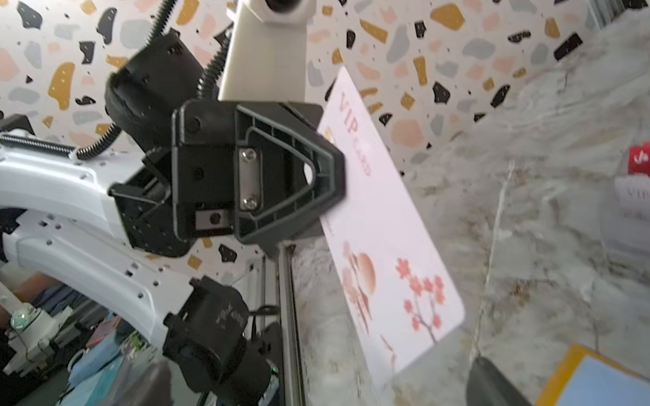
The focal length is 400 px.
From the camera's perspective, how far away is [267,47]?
0.20 meters

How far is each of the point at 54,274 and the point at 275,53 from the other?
1.172 ft

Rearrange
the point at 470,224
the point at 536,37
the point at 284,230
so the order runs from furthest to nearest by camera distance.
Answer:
the point at 536,37 > the point at 470,224 > the point at 284,230

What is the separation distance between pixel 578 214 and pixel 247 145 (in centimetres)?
37.7

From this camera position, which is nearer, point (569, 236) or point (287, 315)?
point (569, 236)

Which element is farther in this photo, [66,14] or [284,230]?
[66,14]

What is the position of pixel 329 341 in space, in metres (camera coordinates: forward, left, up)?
(0.504, -0.006, -0.154)

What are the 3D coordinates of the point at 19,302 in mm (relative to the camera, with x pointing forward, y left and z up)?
(1172, 883, -262)

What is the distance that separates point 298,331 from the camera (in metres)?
0.56

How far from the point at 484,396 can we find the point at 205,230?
0.517ft

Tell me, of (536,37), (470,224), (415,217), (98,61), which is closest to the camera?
(415,217)

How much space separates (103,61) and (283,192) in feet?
1.99

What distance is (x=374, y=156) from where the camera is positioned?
0.12 metres

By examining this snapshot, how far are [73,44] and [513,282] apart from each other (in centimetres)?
71.2

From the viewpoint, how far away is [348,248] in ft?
0.47

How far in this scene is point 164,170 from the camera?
0.959ft

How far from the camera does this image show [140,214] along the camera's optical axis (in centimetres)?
30.9

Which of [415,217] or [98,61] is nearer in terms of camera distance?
[415,217]

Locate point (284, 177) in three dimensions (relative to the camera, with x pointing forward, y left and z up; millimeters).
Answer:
(193, 20, 13)

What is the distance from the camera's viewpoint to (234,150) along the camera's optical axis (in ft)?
0.66

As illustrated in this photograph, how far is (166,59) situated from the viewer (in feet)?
0.84

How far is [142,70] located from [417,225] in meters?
0.22

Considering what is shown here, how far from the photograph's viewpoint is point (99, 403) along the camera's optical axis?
0.71 m
